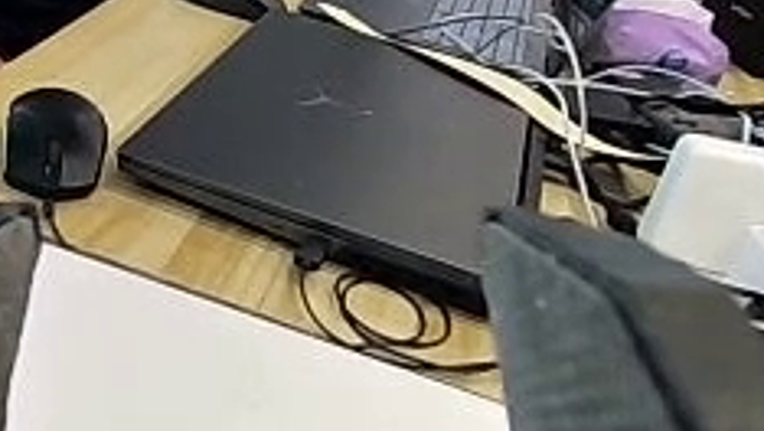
If the laptop tows the mouse behind it, which way is the pair heading in the image, right or left?
=> Right
If the camera were pointing due south, would the laptop be west or east of the mouse?
=> West
